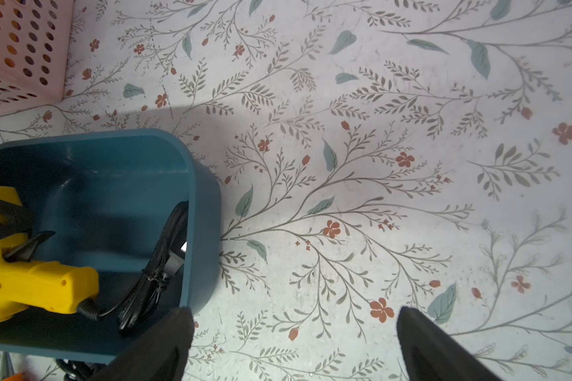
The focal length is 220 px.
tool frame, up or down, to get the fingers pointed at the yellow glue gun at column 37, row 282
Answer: down
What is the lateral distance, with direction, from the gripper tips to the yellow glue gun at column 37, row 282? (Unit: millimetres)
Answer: left by 221 millimetres
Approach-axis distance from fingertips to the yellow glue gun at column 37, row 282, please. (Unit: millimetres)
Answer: 75 millimetres
